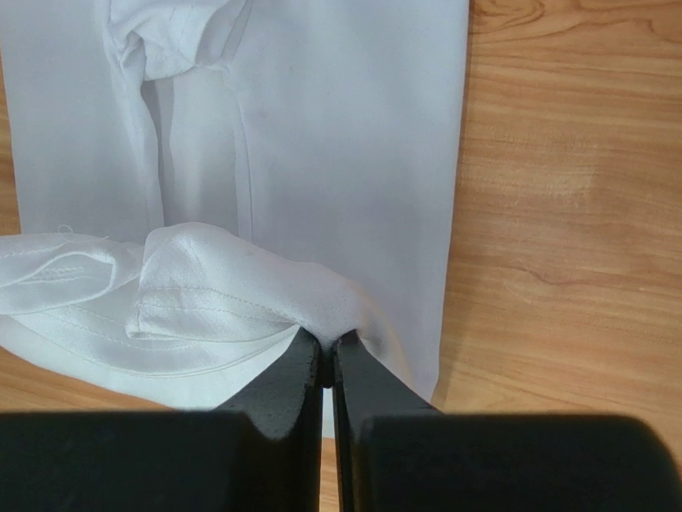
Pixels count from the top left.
Question: Which of these is closer to the viewer: point 375,128 or point 360,349?
Answer: point 360,349

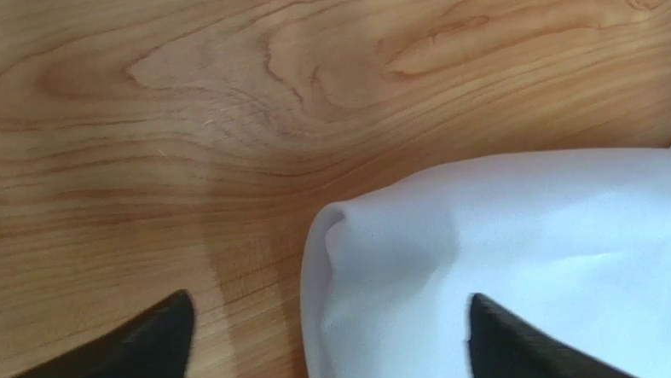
Question: Which of these is closer to the viewer: point 543,261 or point 632,22?
Answer: point 543,261

